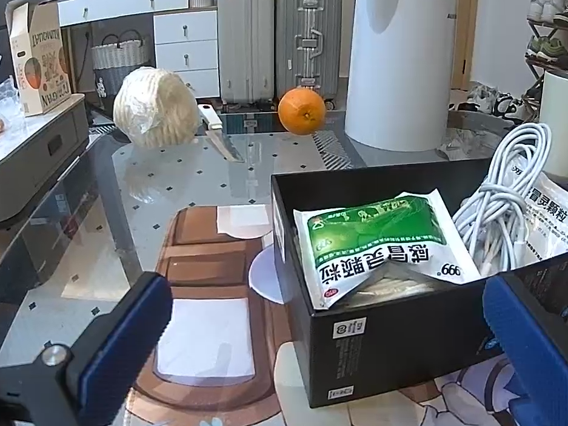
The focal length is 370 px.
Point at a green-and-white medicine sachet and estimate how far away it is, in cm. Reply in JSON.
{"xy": [380, 242], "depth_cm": 16.9}
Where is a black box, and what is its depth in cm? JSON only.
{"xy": [392, 345], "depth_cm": 14.3}
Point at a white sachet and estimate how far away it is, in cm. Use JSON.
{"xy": [562, 218], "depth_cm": 19.0}
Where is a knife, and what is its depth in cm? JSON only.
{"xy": [219, 130], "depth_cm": 50.8}
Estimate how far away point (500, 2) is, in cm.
219.4
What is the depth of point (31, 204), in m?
0.715
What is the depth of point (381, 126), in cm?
47.3
